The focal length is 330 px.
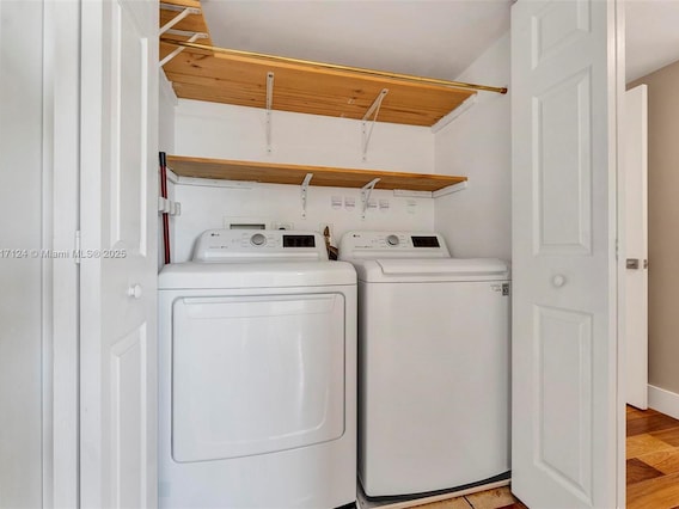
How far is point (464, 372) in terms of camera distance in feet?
4.48

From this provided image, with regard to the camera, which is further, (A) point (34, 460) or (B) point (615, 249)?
(B) point (615, 249)

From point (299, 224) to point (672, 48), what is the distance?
7.58ft

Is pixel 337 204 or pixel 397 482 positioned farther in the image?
pixel 337 204

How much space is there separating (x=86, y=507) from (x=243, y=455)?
1.92 feet

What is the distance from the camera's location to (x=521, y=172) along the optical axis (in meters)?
1.30

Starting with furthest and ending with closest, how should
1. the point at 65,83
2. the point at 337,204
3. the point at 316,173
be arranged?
the point at 337,204 → the point at 316,173 → the point at 65,83

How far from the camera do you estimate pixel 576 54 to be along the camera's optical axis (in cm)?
107

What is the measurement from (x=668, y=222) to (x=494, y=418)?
5.63 ft

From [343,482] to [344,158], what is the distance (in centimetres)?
175

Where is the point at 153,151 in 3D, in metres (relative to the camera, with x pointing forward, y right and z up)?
(1.04, -0.56, 0.31)

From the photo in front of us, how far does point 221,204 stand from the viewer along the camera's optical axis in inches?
79.2

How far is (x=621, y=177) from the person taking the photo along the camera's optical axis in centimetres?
98

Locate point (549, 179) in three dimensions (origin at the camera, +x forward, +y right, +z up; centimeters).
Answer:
(118, 76, 27)

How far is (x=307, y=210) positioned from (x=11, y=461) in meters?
1.68

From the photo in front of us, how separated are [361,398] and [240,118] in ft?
5.56

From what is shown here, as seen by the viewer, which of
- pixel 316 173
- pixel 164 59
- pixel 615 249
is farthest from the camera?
pixel 316 173

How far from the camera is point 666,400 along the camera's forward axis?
1.96 metres

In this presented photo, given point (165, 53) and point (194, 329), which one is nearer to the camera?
point (194, 329)

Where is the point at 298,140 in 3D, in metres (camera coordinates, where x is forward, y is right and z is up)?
(2.12, -0.25, 0.72)

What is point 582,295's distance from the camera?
1052mm

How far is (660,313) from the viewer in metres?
2.01

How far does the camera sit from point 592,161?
102cm
